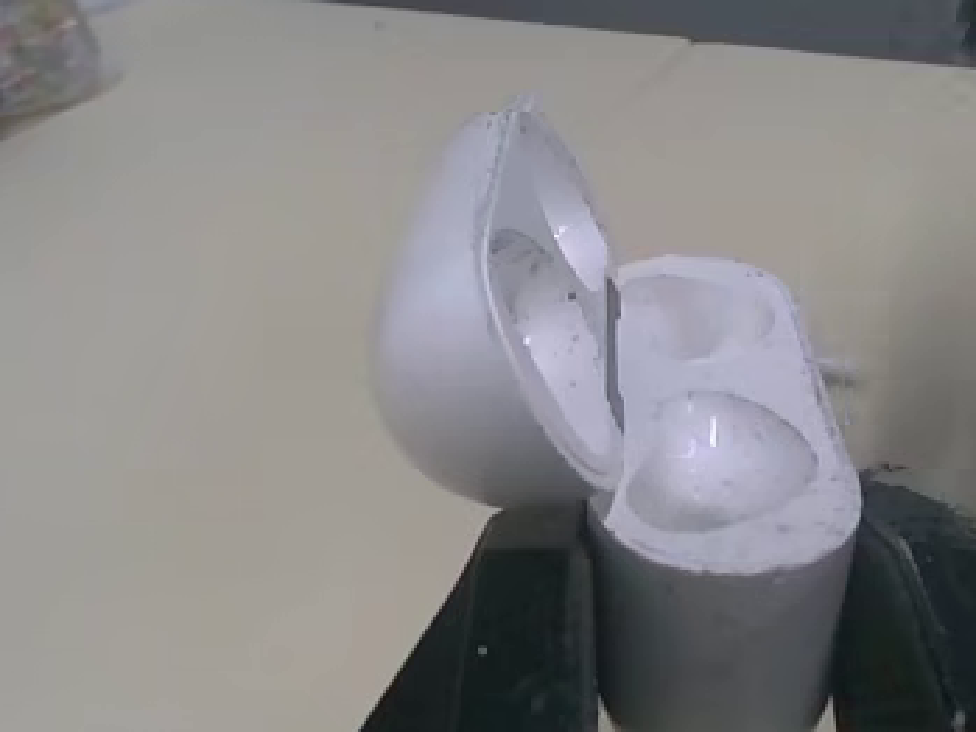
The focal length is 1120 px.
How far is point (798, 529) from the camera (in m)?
0.078
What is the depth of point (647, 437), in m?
0.086
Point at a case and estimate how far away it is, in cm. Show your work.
Location: (689, 526)
Edges: (439, 168), (826, 671)
Size in pixels = √((826 − 439)² + (671 − 168)²) = 635 px
Actual size ≈ 4.9 cm
Distance = focal length × actual size ÷ size in pixels = 1120 × 4.9 ÷ 635 = 8.6 cm
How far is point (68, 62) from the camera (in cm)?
54.7
